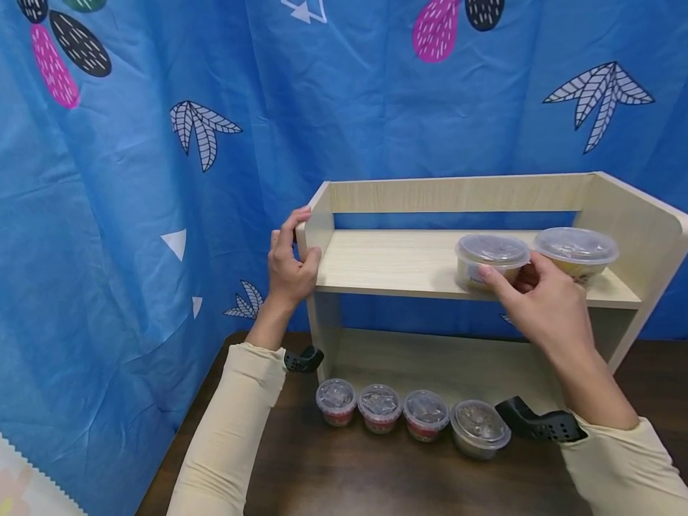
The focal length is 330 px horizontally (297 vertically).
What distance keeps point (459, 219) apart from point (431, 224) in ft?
0.158

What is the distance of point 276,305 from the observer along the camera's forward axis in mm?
416

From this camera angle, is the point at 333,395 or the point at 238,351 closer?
the point at 238,351

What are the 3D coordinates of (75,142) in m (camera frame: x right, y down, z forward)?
(-0.302, -0.145, 0.337)

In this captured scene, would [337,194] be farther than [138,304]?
Yes

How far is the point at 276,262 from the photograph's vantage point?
16.25 inches

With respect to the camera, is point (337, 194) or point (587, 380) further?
point (337, 194)

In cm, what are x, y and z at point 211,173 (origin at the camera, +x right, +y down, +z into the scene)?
(-24.6, -17.5, 58.5)

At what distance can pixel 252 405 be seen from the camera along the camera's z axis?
356 mm

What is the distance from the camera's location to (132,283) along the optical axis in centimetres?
40.6

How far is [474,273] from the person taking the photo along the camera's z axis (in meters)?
0.417

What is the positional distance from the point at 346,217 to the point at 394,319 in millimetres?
292

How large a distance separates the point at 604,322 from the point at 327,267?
386 mm

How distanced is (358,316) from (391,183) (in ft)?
1.188

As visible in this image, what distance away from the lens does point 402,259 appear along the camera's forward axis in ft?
1.710

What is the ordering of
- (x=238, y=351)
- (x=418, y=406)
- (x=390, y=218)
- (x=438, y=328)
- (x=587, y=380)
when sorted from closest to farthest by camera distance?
(x=587, y=380) < (x=238, y=351) < (x=418, y=406) < (x=390, y=218) < (x=438, y=328)

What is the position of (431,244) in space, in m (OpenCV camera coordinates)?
(0.141, -0.024, 0.565)

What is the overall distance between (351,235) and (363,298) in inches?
8.67

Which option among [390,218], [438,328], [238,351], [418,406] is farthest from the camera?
[438,328]

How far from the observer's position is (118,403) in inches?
15.98

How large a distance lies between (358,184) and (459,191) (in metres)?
0.160

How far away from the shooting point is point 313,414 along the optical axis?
1.975 feet

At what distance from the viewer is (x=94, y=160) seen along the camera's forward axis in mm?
362
